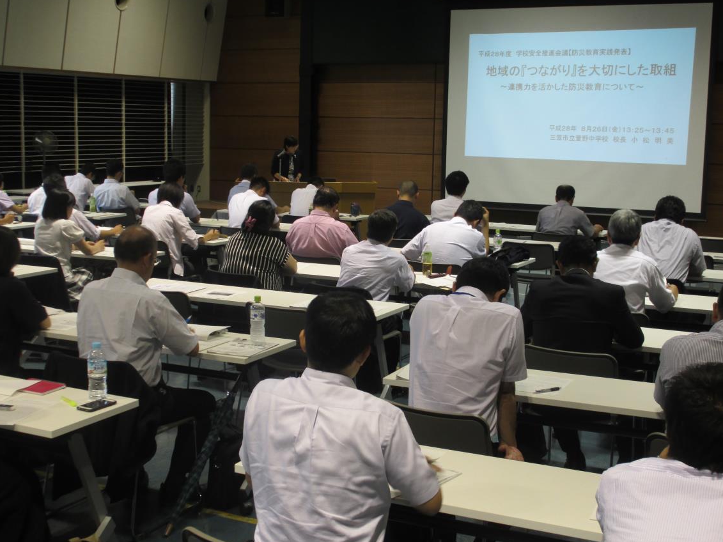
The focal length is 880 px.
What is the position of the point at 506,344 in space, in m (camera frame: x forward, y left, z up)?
(3.30, -0.55, -0.28)

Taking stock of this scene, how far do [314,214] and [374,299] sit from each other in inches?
64.0

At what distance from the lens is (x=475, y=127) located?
11.7 metres

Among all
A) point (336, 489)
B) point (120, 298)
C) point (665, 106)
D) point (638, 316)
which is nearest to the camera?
point (336, 489)

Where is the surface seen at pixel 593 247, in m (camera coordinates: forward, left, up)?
(4.46, -1.18, 0.12)

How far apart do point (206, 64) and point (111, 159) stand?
2.98 meters

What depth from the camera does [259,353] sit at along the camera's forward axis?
4.02 meters

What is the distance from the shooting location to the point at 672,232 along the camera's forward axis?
6.58m

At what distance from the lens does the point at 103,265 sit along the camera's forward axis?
24.2 feet

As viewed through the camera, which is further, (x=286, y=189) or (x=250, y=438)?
(x=286, y=189)

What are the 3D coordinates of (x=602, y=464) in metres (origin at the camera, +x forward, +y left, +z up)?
(4.57, -1.25, -1.01)

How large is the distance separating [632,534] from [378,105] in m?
11.2

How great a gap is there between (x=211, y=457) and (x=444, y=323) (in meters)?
1.34

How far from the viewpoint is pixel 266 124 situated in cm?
1349

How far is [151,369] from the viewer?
377 cm

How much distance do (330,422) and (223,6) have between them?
12372mm

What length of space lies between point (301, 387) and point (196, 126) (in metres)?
12.2

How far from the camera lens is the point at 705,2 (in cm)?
1024

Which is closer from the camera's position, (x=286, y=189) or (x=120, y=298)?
(x=120, y=298)

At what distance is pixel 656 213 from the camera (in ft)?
22.6

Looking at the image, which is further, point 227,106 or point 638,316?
point 227,106

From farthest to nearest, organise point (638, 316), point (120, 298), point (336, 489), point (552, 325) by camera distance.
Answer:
point (638, 316), point (552, 325), point (120, 298), point (336, 489)

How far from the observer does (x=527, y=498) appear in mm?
2488
